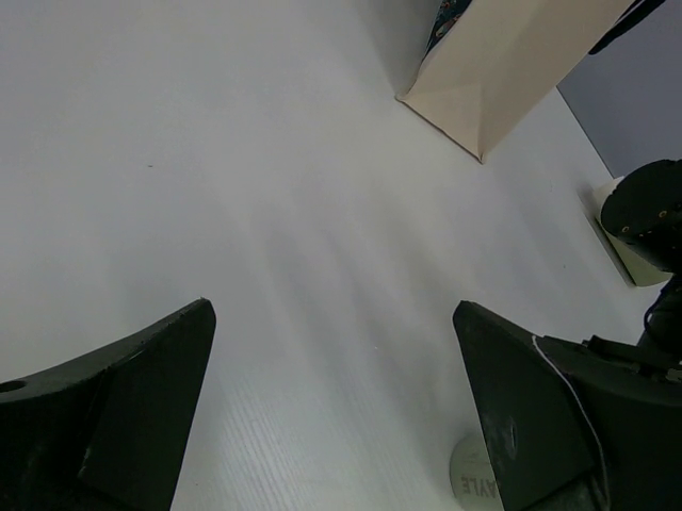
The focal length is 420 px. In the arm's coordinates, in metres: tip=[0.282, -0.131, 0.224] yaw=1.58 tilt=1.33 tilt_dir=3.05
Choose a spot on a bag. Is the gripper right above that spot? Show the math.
Bag: at (507, 52)
Going straight down, the gripper lands at: (230, 390)
Error right in the picture ≈ 0.238 m
Error up in the picture ≈ 0.365 m
Picture right, in the arm's axes = (cos(yaw), sin(yaw)) = (cos(1.58), sin(1.58)) = (-0.009, 1.000)
Picture up, in the arm's axes = (-sin(yaw), cos(yaw)) = (-1.000, -0.009)
Move = error right × picture right + error up × picture up = 0.238 × (-0.009, 1.000) + 0.365 × (-1.000, -0.009) = (-0.367, 0.235) m
Target = tip + move = (0.282, -0.131) + (-0.367, 0.235) = (-0.085, 0.104) m
Distance to move = √((-0.367)² + 0.235²) = 0.436 m
Lined up (within 0.02 m)? 0.436 ≥ 0.02, so no
